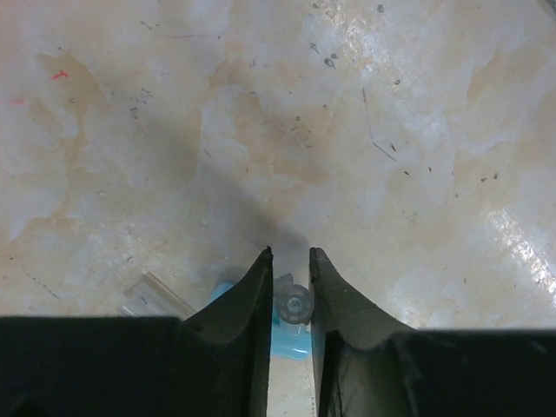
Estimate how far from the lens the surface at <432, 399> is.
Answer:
0.031 meters, roughly.
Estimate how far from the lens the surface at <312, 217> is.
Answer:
0.153 meters, roughly.
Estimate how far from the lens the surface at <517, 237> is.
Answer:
0.164 meters, roughly.
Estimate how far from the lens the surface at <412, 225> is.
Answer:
0.158 meters, roughly.
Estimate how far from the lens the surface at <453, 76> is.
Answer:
0.137 meters, roughly.
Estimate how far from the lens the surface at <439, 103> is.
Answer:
0.141 meters, roughly.
